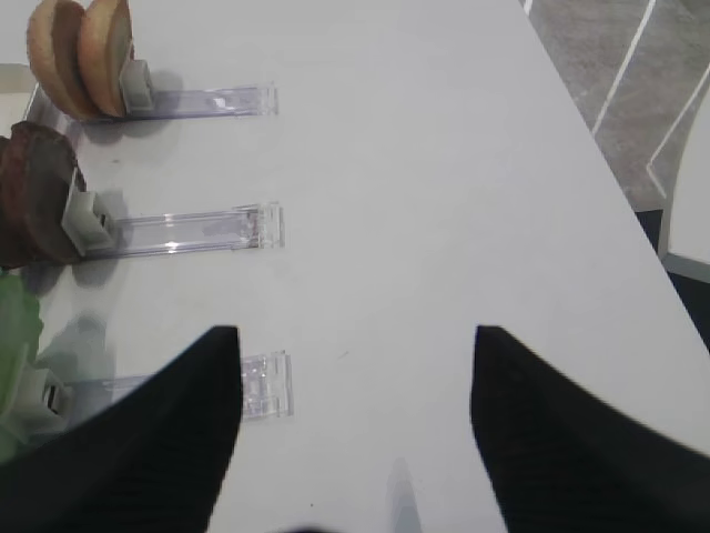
What's the camera depth reading for the spot at (263, 370)? A rough figure will do. Write numbers in words.

Thirty-one centimetres.

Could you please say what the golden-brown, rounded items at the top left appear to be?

Burger buns.

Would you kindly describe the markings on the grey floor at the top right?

Thin white lines.

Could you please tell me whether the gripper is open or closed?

It is open.

Measure how much further back the spot at (626, 389) is relative to the lettuce @ (13, 368). A rough figure will do. Write numbers in words.

Seven centimetres.

